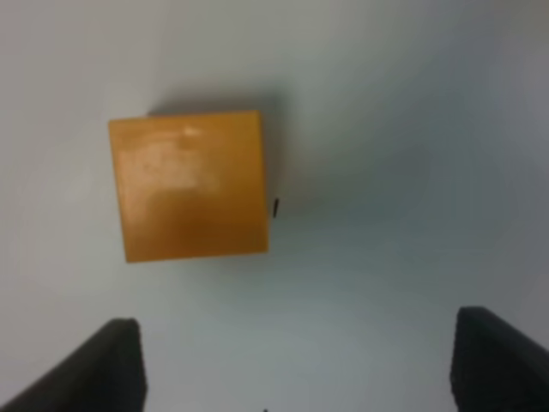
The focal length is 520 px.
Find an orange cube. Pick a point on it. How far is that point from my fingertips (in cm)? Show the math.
Where the fingertips would meet: pixel (287, 336), depth ~ 12.0 cm
Orange cube: pixel (190, 184), depth ~ 14.5 cm
Ahead = object depth - fingertip depth = 14.5 - 12.0 = 2.5 cm
Right of the fingertips ~ -2.6 cm
Down from the fingertips ~ -3.6 cm
Distance = sqrt(ahead**2 + right**2 + down**2) = sqrt(2.5**2 + (-2.6)**2 + (-3.6)**2) = 5.1 cm
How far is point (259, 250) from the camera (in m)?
0.148
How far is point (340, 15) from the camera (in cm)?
17.6
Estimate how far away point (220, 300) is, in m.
0.195
